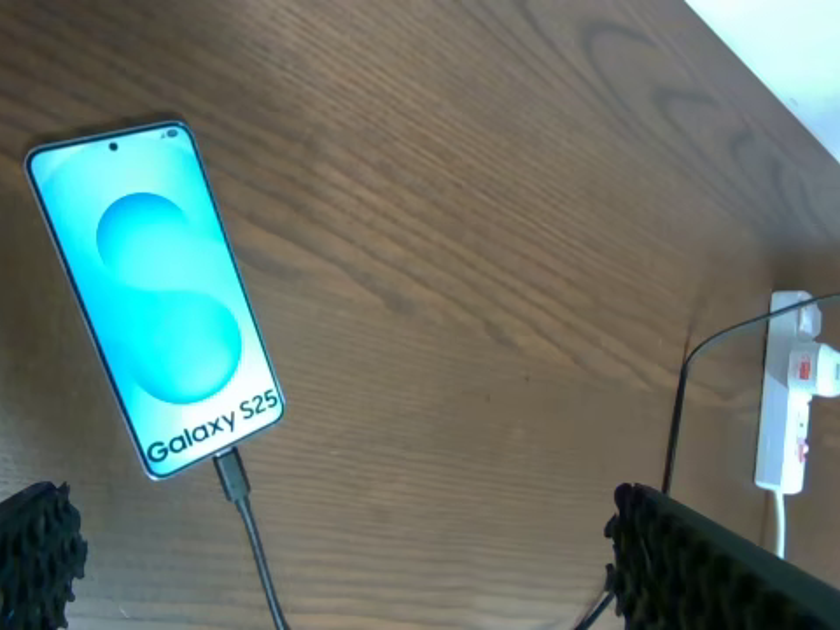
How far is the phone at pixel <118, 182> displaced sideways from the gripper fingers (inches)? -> left by 3.9in
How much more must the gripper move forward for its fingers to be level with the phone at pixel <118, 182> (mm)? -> 166mm
